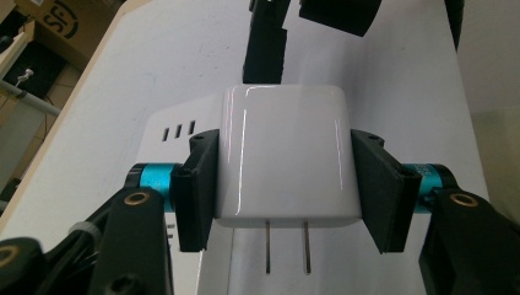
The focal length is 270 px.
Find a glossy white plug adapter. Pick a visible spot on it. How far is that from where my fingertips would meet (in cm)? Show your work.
Where the fingertips would meet: at (282, 165), depth: about 11.4 cm
Glossy white plug adapter: at (287, 184), depth: about 7.6 cm
Forward = object depth - fingertip depth = 7.6 - 11.4 = -3.8 cm
Right of the fingertips: about -0.2 cm
Down from the fingertips: about 0.3 cm
Straight-line distance = sqrt(forward^2 + right^2 + down^2) = sqrt((-3.8)^2 + (-0.2)^2 + 0.3^2) = 3.8 cm
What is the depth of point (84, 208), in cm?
28.6
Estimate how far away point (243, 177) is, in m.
0.077
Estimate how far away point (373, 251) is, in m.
0.142
